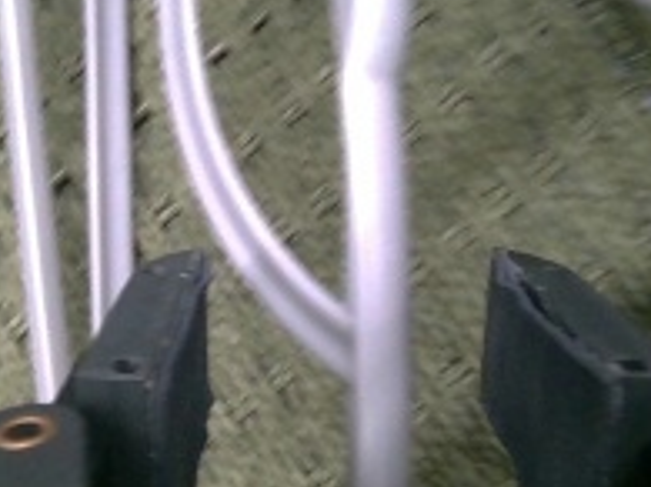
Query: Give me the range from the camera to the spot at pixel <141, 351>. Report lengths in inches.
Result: 3.0 in.
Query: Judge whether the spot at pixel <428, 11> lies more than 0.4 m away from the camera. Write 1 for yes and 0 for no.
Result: 0
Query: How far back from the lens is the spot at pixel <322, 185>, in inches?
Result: Around 6.9 in.
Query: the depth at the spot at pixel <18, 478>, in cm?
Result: Roughly 6.0 cm.
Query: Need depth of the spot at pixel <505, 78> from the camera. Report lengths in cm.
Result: I'd say 17.4 cm.
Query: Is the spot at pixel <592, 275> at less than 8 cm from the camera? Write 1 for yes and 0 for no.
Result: 0
